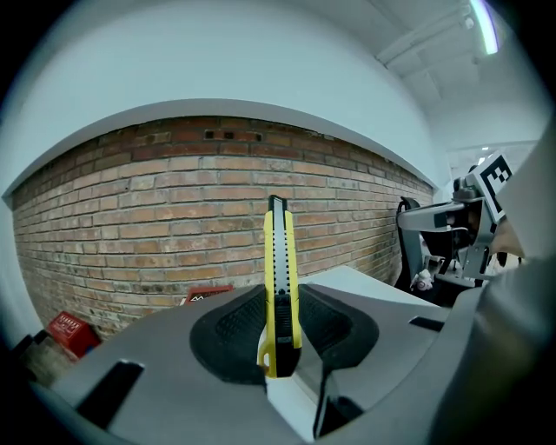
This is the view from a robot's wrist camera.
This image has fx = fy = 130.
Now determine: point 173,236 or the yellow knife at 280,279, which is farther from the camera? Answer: Point 173,236
